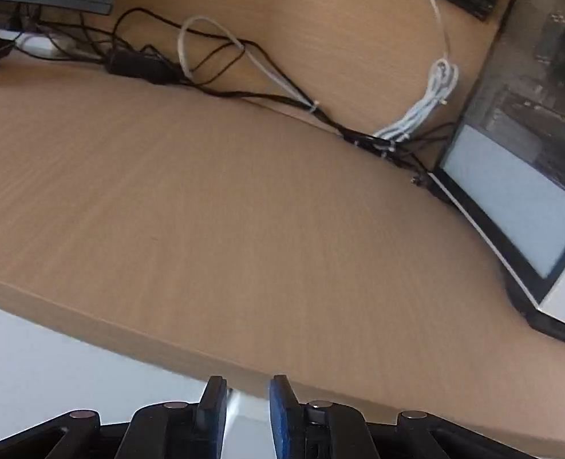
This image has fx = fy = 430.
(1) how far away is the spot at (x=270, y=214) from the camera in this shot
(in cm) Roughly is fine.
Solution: 33
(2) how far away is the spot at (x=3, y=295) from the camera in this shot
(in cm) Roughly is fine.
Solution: 17
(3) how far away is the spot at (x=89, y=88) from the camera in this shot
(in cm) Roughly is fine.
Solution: 47
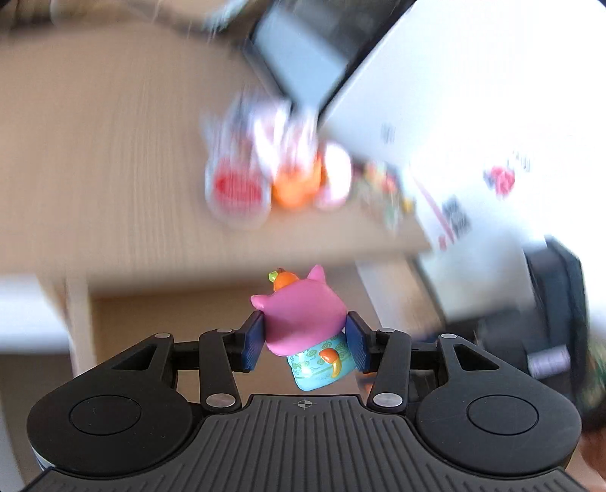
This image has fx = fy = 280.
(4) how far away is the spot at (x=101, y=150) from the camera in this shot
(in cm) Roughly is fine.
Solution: 19
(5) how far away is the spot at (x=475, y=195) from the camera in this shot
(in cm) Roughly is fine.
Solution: 36
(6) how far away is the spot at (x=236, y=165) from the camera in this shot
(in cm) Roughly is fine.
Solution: 27
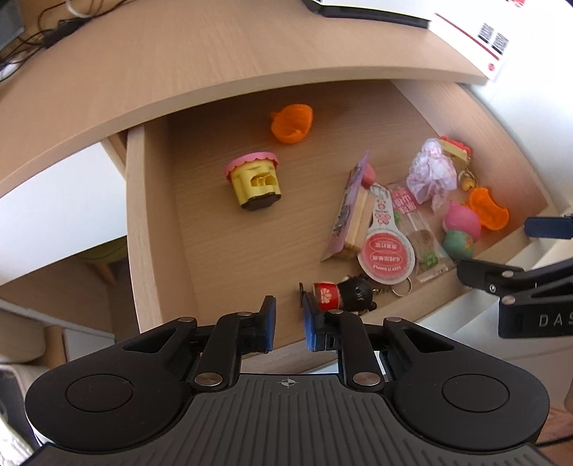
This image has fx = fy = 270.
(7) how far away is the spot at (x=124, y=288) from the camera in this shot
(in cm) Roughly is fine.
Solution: 93
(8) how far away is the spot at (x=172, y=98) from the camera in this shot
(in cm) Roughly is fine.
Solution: 18
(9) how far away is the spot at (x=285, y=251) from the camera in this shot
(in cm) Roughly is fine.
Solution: 26
